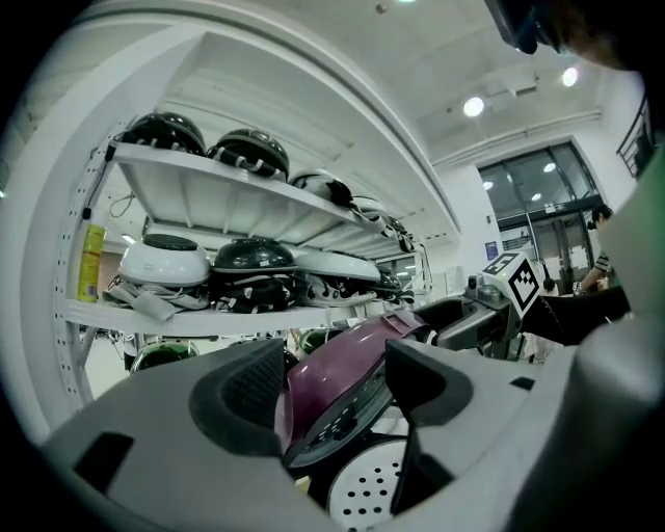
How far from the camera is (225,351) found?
0.061 metres

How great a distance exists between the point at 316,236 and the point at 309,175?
0.396 m

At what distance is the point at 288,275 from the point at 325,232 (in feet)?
1.541

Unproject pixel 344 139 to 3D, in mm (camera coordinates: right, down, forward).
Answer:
(88, -1197, 1290)

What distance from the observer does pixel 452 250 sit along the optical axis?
3.759 metres

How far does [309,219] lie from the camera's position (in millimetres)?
745

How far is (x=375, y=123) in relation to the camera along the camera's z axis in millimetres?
932

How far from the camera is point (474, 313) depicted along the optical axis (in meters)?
0.161

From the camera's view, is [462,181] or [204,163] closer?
[204,163]

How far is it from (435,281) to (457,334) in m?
4.416

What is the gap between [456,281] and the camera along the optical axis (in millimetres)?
3479

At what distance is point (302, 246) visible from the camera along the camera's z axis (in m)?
1.148

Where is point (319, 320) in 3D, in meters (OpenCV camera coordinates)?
(-0.053, 0.192, 0.506)

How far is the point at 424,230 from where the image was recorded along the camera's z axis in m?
3.548

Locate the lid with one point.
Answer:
[347, 368]

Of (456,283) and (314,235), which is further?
(456,283)

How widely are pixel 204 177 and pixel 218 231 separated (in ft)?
1.811

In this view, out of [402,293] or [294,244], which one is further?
[294,244]
